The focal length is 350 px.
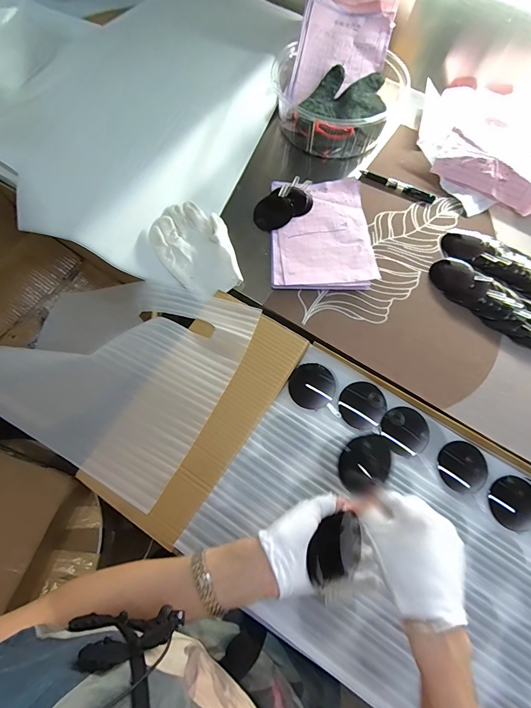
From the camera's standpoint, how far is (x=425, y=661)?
10.30 inches

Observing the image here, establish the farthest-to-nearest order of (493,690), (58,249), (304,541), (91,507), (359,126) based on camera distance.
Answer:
(91,507) → (58,249) → (359,126) → (493,690) → (304,541)

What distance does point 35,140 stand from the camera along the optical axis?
646 millimetres

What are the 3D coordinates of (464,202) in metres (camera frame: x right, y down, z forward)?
(0.344, -0.262, 0.598)

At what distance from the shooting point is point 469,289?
0.524 m

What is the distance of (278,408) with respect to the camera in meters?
0.481

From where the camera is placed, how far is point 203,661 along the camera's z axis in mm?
257

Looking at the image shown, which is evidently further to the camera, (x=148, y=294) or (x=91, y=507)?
(x=91, y=507)

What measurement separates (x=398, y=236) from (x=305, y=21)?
0.440 m

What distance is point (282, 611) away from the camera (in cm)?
38.5

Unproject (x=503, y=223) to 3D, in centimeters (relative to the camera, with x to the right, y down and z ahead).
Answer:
(40.9, -22.5, 59.2)

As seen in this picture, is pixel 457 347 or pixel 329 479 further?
pixel 457 347

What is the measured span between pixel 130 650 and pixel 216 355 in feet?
1.033

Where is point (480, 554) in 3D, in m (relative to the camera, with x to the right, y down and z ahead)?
(0.264, 0.245, 0.423)

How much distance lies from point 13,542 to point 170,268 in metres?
0.664

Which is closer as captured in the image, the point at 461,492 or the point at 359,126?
the point at 461,492

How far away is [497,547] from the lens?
0.426m

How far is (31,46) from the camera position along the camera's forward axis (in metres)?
0.673

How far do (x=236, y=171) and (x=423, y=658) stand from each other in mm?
674

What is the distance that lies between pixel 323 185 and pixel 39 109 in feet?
1.761

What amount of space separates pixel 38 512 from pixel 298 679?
610 mm

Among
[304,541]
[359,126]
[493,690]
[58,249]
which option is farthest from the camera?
[58,249]

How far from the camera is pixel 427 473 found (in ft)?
1.468
